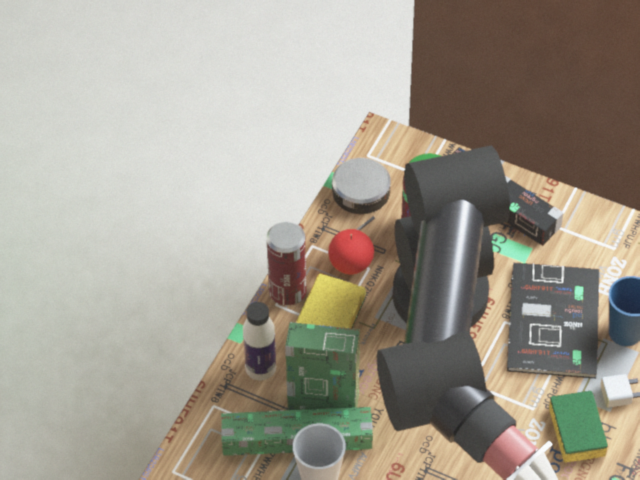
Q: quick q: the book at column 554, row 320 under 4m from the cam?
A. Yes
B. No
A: A
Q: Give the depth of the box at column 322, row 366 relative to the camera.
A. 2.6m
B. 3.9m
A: A
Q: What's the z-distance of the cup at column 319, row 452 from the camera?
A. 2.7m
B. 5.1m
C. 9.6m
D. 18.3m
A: A
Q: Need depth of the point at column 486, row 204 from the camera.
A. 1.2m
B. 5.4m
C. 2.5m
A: C
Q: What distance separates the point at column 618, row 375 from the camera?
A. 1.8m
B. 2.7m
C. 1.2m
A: B
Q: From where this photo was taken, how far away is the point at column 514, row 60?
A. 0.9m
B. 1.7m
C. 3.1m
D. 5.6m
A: C
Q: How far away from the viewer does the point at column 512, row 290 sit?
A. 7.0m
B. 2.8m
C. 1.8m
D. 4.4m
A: B
